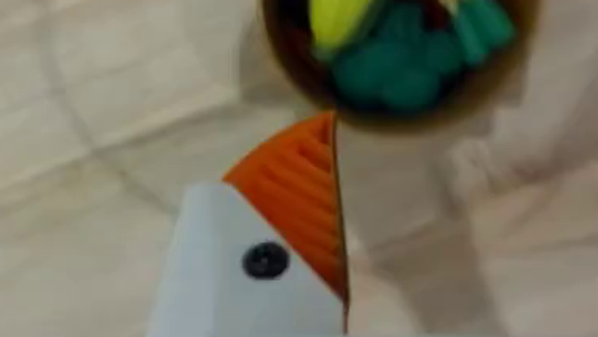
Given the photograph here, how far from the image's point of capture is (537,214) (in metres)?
0.399

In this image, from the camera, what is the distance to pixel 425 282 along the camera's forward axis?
0.412 metres

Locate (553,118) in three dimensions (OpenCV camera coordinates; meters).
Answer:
(0.175, -0.034, 0.383)

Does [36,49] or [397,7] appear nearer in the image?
[397,7]

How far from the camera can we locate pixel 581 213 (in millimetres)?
398

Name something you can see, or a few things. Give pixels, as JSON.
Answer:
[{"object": "bucket", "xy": [394, 2]}]

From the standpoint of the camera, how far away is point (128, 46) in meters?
0.380

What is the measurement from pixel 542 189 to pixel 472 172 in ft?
0.170

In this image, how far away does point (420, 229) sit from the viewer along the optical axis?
0.403 m

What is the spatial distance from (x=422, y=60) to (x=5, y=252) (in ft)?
1.031

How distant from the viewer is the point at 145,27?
37.7 cm

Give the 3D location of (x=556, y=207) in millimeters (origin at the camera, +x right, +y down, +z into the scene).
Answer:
(183, 28, 398)

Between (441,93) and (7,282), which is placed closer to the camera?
(441,93)

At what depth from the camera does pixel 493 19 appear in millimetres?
286

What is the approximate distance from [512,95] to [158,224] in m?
0.260

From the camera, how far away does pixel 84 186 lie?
0.404 meters

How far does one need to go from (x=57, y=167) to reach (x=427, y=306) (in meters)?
0.276
